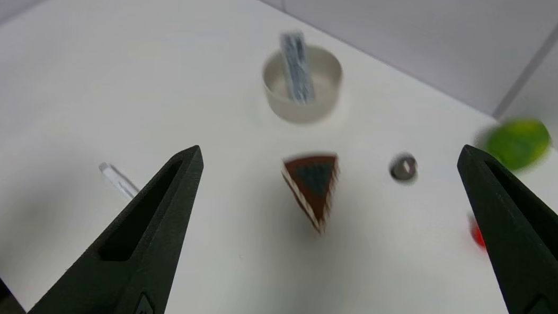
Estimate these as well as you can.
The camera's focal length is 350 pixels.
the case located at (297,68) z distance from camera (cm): 50.3
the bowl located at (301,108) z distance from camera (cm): 48.8
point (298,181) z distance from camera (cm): 41.8
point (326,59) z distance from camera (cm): 52.0
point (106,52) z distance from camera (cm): 64.0
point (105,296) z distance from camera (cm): 6.9
